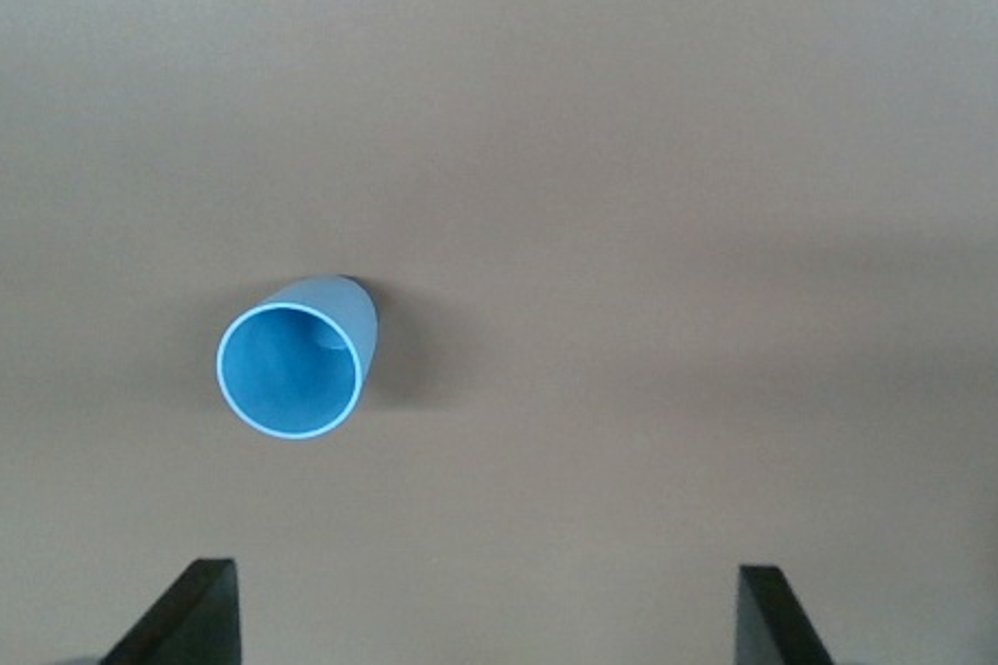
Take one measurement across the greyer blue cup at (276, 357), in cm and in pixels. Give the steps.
True span ≈ 8.4 cm
Opposite edges: (218, 357), (371, 357)
Apparent span = 371 − 218 = 153 px
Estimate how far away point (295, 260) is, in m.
0.551
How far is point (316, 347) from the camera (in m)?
0.557
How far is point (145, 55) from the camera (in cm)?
51.7
